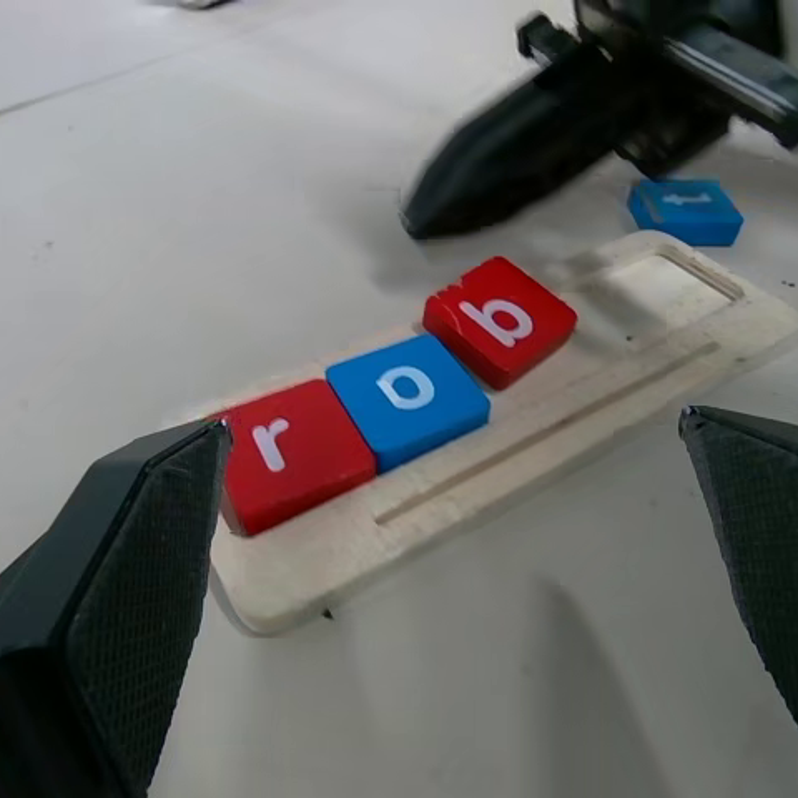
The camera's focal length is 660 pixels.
How broad is the blue block at (685, 208) (inches)?
=> 1.4
From the camera, how far is the wooden tray at (649, 356) (inches)?
=> 6.9
Depth of the blue block at (685, 208) from the viewer (inches)?
=> 8.5
